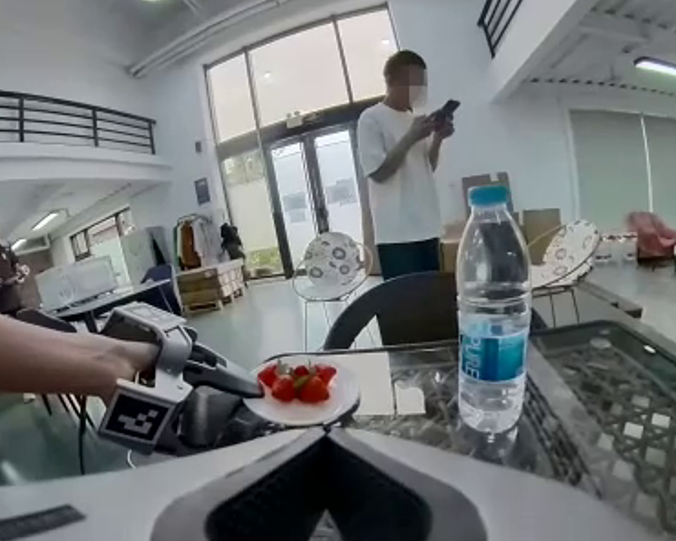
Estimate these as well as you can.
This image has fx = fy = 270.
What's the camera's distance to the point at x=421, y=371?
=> I'd say 35.2 cm.
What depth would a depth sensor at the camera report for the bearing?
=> I can't spot any bearing.
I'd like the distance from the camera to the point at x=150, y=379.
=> It's roughly 21.5 cm from the lens.
